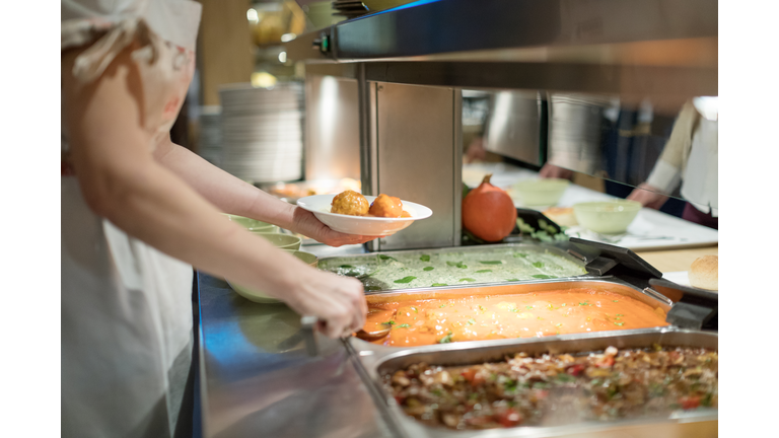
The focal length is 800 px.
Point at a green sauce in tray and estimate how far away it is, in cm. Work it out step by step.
Location: (451, 268)
Endpoints: (320, 268), (581, 266)
Span in pixels = √((581 - 320)² + (268 - 266)²) = 261 px
Real span ≈ 50.4 cm
Distance = focal length · real span / span in pixels = 800 · 50.4 / 261 = 154.5 cm
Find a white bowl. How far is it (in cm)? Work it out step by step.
Location: (361, 221)
Endpoints: (297, 204), (431, 215)
Span in pixels = √((431 - 297)² + (215 - 204)²) = 134 px
Real span ≈ 21.3 cm
Distance = focal length · real span / span in pixels = 800 · 21.3 / 134 = 127.2 cm
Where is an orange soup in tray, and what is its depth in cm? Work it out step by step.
Location: (507, 317)
Endpoints: (364, 326), (662, 311)
Span in pixels = √((662 - 364)² + (326 - 311)²) = 298 px
Real span ≈ 47.7 cm
Distance = focal length · real span / span in pixels = 800 · 47.7 / 298 = 128.1 cm
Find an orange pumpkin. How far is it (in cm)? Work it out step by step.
Location: (489, 212)
Endpoints: (479, 185), (498, 240)
Span in pixels = √((498 - 479)² + (240 - 185)²) = 58 px
Real span ≈ 12.5 cm
Distance = focal length · real span / span in pixels = 800 · 12.5 / 58 = 172.4 cm
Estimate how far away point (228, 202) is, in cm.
123.5
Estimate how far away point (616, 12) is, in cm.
79.0
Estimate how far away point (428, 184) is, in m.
1.681
